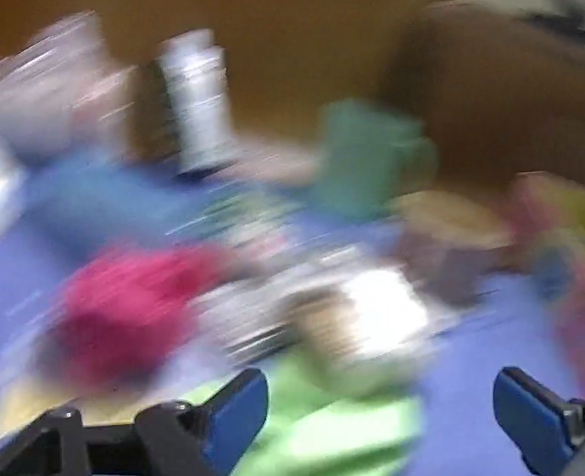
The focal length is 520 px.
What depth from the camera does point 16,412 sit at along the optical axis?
7.77 inches

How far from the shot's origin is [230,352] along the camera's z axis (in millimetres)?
266

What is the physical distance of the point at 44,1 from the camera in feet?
1.458

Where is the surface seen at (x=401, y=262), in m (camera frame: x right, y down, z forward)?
(0.079, 0.018, 0.374)

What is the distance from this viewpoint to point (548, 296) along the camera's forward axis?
0.377 metres

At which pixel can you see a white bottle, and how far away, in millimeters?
(198, 99), 457 millimeters

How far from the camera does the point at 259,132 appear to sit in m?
0.549

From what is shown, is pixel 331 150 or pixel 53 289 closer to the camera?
pixel 53 289

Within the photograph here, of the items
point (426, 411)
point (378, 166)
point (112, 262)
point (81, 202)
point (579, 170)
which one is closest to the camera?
point (112, 262)

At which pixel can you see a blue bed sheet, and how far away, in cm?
(445, 475), 21.9 cm

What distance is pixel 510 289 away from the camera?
15.87 inches

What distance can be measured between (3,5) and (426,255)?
47.6 centimetres

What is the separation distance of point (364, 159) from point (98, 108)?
0.786 ft

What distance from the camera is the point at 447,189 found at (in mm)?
568

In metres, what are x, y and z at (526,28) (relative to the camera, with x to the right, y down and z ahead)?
(0.257, -0.244, 0.515)

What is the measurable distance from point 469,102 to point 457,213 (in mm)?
205

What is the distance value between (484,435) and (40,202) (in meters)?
0.340

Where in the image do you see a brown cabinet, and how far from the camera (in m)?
[523, 91], 0.535 m

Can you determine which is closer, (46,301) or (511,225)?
(46,301)

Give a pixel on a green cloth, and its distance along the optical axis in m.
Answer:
(326, 447), 0.203 m

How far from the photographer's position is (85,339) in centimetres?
22.9

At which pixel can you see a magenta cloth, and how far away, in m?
[124,307], 0.220 m

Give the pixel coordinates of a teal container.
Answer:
[368,154]
